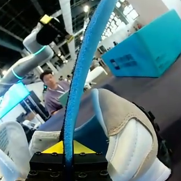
For this image, determine the depth of the surface at (128,20). Roughly 244.3 inches.
For this image, determine the depth of the surface at (15,73). Roughly 21.7 inches.
For this image, determine the depth of the surface at (95,71). Roughly 87.7 inches.
For this image, determine the depth of the surface at (140,65). Roughly 13.7 inches.
For this image, determine the depth of the surface at (58,62). Roughly 277.6 inches.
